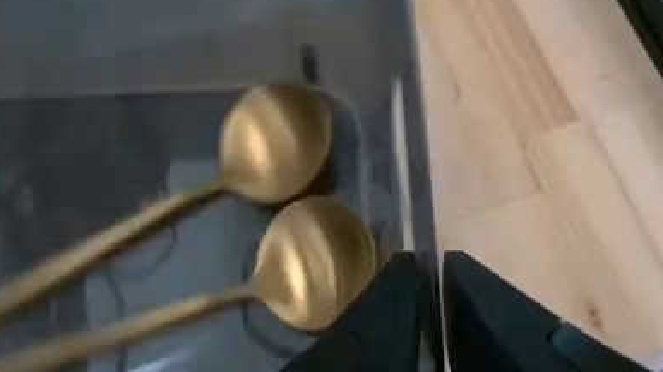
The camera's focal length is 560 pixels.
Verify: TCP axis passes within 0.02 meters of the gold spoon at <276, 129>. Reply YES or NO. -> NO
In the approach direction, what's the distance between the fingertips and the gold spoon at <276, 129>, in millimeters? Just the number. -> 64
